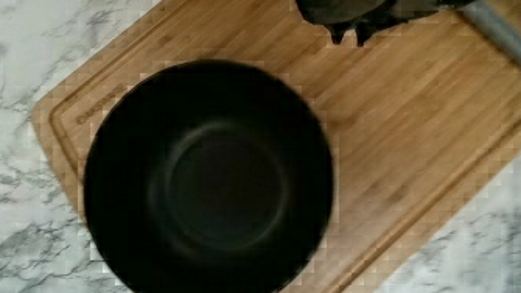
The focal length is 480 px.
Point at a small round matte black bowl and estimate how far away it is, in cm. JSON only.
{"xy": [209, 173], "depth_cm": 38.5}
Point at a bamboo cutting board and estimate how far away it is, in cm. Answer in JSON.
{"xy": [423, 102], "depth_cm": 38.6}
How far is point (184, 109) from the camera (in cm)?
38.1
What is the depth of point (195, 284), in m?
0.328
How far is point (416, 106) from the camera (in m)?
0.386
